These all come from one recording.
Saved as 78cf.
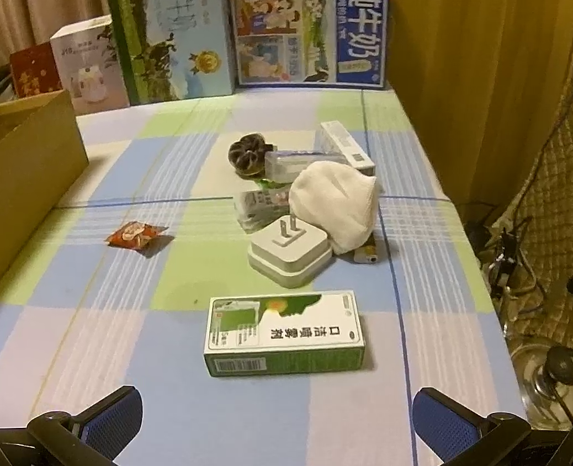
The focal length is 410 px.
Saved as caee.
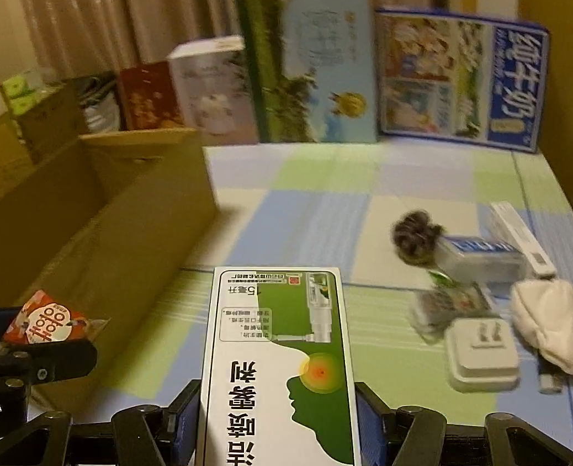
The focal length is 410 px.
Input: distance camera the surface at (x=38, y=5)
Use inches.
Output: 60.2 in
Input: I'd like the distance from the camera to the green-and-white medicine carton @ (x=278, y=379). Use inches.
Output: 4.7 in
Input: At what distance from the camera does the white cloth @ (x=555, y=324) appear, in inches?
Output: 12.0 in
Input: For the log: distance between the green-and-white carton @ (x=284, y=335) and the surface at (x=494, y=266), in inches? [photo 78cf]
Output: 24.8 in
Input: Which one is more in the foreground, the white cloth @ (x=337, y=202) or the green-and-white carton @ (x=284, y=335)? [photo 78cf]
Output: the green-and-white carton
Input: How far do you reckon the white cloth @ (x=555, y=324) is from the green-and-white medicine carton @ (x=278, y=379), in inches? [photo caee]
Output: 12.0 in
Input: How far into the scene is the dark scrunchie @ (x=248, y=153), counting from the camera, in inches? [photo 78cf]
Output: 20.2 in
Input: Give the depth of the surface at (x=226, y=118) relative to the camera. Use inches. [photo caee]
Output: 28.2 in
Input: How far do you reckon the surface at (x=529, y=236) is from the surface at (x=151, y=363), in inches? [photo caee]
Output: 16.7 in
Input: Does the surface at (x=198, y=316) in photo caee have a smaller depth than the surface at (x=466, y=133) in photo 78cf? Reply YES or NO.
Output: YES
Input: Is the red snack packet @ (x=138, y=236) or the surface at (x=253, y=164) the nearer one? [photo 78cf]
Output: the red snack packet @ (x=138, y=236)
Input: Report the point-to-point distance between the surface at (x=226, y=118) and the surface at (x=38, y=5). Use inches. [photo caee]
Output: 65.0 in
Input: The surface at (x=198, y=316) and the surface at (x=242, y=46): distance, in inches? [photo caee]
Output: 17.7 in
